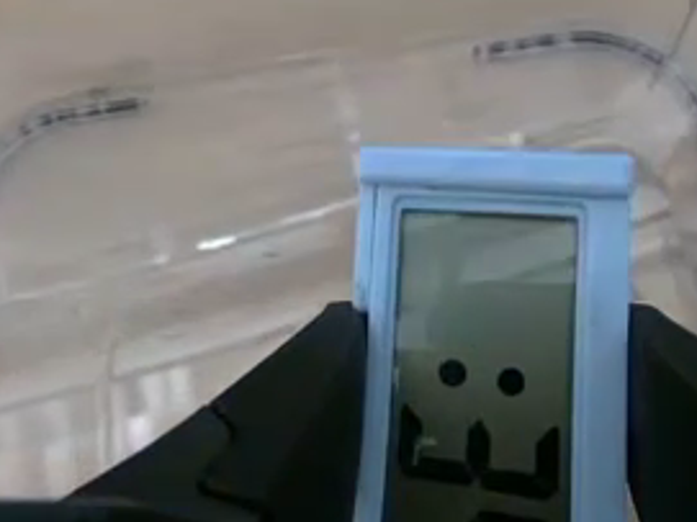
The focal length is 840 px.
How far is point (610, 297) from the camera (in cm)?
9.7
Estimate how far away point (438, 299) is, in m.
0.097
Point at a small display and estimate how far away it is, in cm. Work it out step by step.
Location: (479, 461)
Opposite edges: (392, 408), (569, 419)
Span in the image = √((569 − 392)² + (419 − 408)²) = 177 px
Physical span ≈ 2.0 cm
Depth = focal length × physical span / span in the image = 840 × 2.0 / 177 = 9.5 cm
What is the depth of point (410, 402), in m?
0.095
